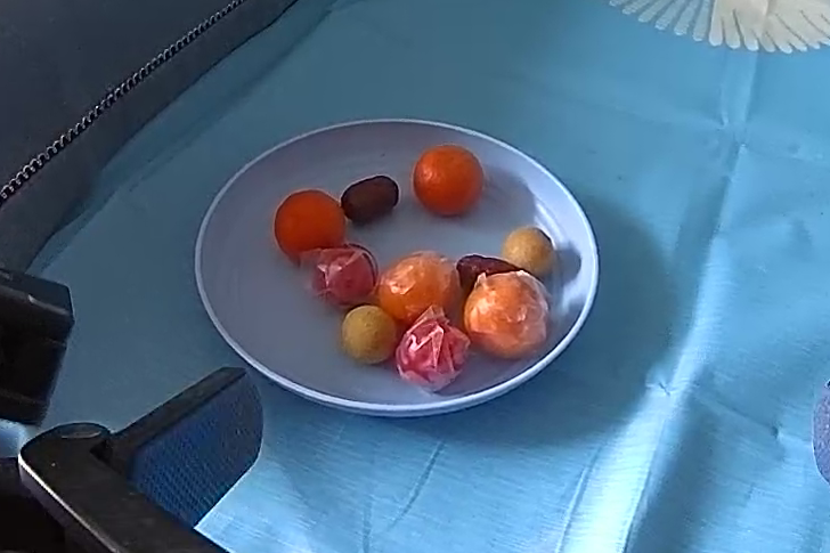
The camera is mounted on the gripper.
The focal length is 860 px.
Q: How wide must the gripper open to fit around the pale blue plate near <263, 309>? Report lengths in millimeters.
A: The pale blue plate near <263, 309>: about 193 mm.
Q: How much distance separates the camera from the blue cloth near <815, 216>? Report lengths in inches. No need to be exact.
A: Depth: 19 in.
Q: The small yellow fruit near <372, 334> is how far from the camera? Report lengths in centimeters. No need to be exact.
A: It's 37 cm away.
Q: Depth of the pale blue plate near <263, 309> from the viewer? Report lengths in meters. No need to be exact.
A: The depth is 0.38 m.
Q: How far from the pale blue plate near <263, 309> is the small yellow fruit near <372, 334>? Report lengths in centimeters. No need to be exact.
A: ~6 cm
